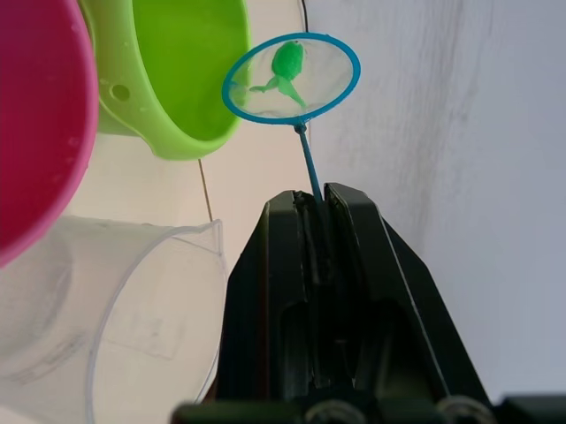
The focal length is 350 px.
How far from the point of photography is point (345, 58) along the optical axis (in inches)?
7.12

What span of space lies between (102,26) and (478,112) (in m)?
0.59

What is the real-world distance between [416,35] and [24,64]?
574 mm

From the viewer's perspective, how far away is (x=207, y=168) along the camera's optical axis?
0.34m

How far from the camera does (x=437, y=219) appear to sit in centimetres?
66.2

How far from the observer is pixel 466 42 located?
52.9cm

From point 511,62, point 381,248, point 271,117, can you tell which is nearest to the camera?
point 381,248

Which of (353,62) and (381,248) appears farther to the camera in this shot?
(353,62)

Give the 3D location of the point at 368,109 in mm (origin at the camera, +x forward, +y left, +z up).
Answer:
(619, -152, 180)

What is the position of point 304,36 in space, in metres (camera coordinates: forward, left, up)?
(0.190, -0.012, 0.095)

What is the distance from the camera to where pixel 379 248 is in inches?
2.49

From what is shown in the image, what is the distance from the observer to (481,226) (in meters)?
0.63

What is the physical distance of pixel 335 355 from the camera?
64mm

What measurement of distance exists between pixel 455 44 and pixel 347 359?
1.995ft

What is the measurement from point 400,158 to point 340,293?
2.040 ft

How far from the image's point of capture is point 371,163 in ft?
2.17

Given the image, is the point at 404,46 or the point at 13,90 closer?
the point at 13,90

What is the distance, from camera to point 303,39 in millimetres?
189

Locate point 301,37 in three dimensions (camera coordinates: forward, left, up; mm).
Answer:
(189, -10, 95)

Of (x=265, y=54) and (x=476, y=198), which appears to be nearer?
(x=265, y=54)

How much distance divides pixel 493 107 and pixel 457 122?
0.180 feet

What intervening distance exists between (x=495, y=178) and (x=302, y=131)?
0.55 metres

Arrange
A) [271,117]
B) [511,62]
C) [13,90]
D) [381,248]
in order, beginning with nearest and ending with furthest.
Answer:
[381,248], [13,90], [271,117], [511,62]
